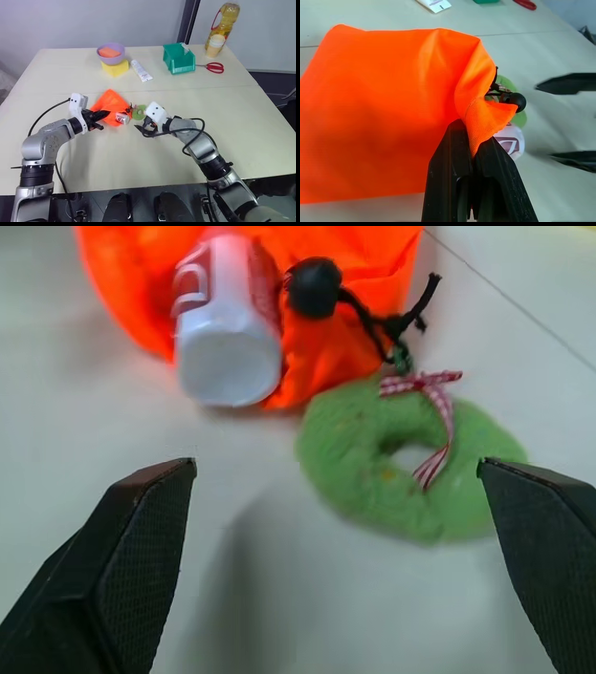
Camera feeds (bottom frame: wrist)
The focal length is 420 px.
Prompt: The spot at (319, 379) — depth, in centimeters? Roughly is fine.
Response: 13 cm

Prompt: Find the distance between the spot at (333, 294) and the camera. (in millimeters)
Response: 114 mm

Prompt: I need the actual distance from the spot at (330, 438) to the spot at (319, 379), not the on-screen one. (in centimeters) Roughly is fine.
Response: 2 cm

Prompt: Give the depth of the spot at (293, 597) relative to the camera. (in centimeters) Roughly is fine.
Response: 11 cm

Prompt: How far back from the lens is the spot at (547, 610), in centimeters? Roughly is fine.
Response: 7 cm

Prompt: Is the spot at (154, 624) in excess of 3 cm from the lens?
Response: yes

